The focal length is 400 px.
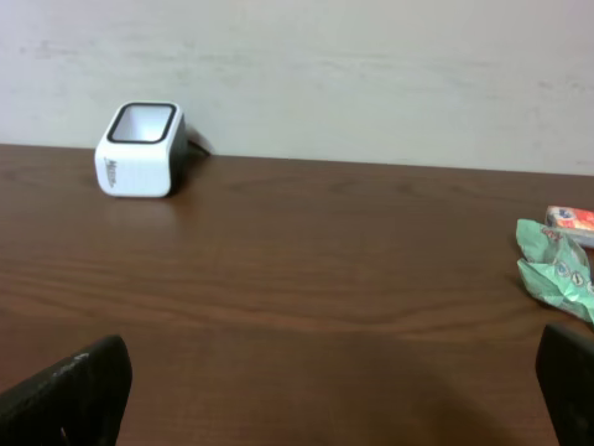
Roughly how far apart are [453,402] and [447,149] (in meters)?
0.425

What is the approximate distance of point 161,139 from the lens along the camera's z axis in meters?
0.496

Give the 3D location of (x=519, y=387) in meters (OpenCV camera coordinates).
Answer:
(0.159, 0.117, 0.275)

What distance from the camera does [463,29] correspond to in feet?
1.683

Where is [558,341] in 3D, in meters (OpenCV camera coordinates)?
(0.057, 0.026, 0.083)

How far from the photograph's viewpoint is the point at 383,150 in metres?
0.609

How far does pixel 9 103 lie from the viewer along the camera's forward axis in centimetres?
62.6

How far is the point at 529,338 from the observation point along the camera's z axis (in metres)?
0.313

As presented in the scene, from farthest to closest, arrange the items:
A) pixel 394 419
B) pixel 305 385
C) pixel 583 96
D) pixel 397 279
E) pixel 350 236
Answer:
pixel 583 96, pixel 350 236, pixel 397 279, pixel 305 385, pixel 394 419

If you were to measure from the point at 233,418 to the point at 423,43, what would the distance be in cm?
49.9

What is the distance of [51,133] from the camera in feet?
2.118

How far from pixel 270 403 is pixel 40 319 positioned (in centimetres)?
20.8

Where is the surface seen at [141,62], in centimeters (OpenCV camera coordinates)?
(-21.6, -22.4, 57.4)

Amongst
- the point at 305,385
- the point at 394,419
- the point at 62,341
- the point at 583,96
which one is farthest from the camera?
the point at 583,96

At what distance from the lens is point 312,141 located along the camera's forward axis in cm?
61.2

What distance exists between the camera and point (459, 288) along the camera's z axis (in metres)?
0.368

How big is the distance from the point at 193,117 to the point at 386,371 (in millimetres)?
470

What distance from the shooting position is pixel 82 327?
0.331 meters

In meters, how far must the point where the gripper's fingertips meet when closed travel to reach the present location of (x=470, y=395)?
0.227

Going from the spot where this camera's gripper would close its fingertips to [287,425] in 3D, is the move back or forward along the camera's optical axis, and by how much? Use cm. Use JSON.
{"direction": "forward", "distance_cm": 16.2}

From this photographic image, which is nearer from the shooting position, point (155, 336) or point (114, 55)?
point (155, 336)

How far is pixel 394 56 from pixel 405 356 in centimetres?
40.9

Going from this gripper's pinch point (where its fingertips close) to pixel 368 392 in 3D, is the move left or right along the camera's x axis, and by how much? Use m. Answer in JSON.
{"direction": "right", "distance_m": 0.043}

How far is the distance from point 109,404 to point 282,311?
26.0 centimetres

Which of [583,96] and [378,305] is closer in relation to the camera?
[378,305]

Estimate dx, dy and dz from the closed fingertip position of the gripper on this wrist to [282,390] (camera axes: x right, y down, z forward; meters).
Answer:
(-0.016, 0.081, 0.183)
